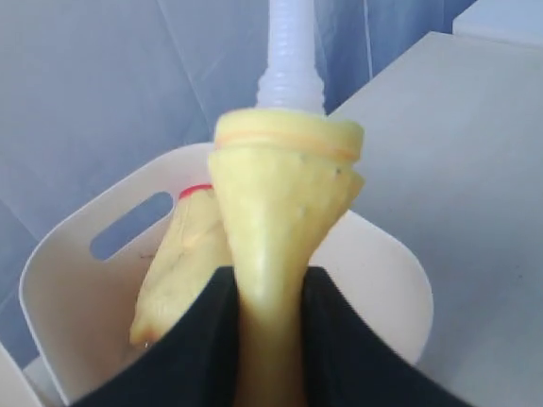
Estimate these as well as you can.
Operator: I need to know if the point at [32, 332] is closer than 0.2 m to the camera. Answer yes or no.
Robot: no
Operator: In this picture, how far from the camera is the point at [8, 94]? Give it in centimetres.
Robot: 43.0 cm
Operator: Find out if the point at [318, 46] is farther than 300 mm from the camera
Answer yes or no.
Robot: yes
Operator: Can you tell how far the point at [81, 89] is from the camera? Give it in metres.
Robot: 0.477 m
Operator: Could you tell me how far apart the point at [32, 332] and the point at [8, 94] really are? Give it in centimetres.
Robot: 26.2 cm
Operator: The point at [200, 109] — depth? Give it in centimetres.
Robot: 59.6 cm
